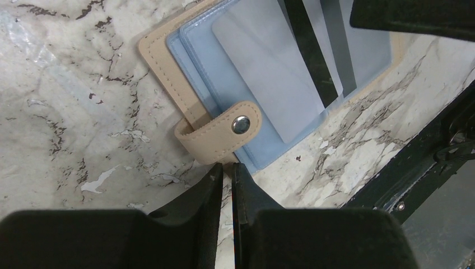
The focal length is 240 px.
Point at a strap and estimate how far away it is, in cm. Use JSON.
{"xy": [213, 141], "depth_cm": 11.8}
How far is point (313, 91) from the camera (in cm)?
14.9
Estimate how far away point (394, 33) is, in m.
0.177
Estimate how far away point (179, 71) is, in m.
0.114
